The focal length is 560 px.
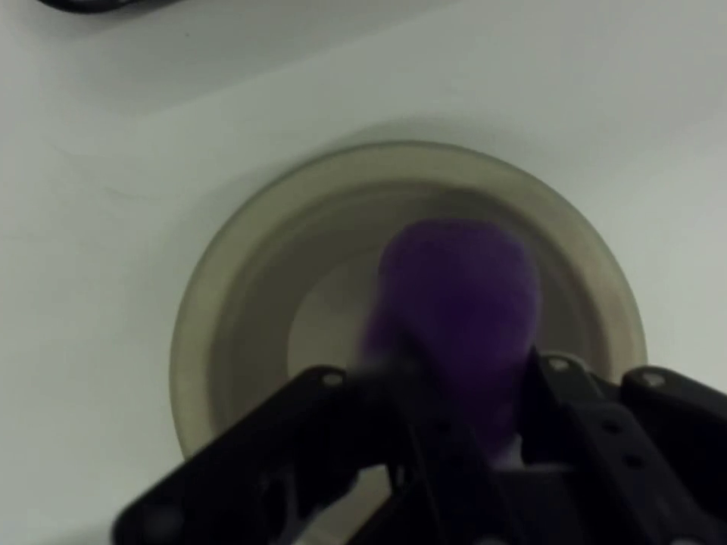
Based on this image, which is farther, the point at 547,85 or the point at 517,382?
the point at 547,85

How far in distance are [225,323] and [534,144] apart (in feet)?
0.458

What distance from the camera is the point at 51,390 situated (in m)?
0.224

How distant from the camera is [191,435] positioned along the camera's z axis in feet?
0.708

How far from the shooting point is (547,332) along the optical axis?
0.731 feet

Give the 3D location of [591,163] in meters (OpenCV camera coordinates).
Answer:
(0.089, -0.043, 0.220)

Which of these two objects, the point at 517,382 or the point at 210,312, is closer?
the point at 517,382

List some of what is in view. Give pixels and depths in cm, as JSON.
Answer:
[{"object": "white plate", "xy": [191, 340], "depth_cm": 21.6}]

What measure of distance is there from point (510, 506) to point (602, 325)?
0.161 metres

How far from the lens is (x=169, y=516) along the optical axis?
0.083 m

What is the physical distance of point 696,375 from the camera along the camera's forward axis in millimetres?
223

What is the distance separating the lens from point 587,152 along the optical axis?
220 millimetres

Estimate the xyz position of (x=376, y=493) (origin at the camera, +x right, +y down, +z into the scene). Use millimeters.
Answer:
(5, 86, 217)

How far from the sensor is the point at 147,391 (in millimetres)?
224

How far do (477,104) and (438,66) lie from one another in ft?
0.070

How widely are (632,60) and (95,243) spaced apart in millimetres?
224

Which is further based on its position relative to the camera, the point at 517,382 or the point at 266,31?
the point at 266,31

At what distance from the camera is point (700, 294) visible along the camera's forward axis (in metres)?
0.222
